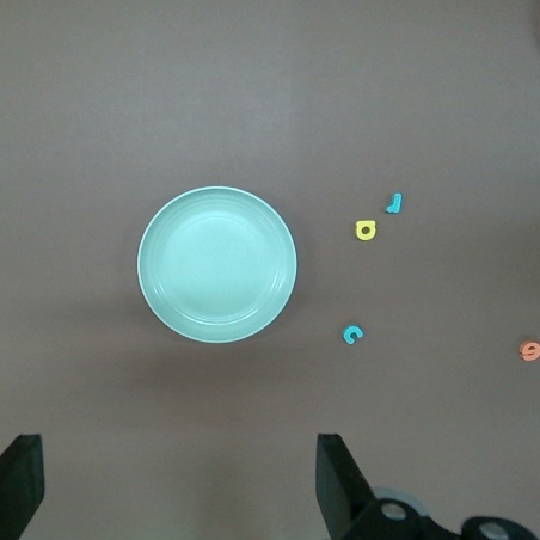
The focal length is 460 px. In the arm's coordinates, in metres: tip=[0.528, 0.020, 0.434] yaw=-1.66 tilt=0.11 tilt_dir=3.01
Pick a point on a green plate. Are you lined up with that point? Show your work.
Green plate: at (218, 264)
Going straight down, the gripper lands at: (203, 251)
Error right in the picture: about 0.018 m
Error up in the picture: about -0.017 m
Picture right, in the arm's axes = (cos(yaw), sin(yaw)) = (cos(-1.66), sin(-1.66)) = (-0.089, -0.996)
Picture up, in the arm's axes = (-sin(yaw), cos(yaw)) = (0.996, -0.089)
Move = error right * picture right + error up * picture up = 0.018 * (-0.089, -0.996) + (-0.017) * (0.996, -0.089) = (-0.019, -0.016) m
Target = tip + move = (0.528, 0.020) + (-0.019, -0.016) = (0.509, 0.004) m
Distance to move = sqrt((-0.019)^2 + (-0.016)^2) = 0.025 m
Lined up (within 0.02 m)? 0.025 >= 0.02, so no
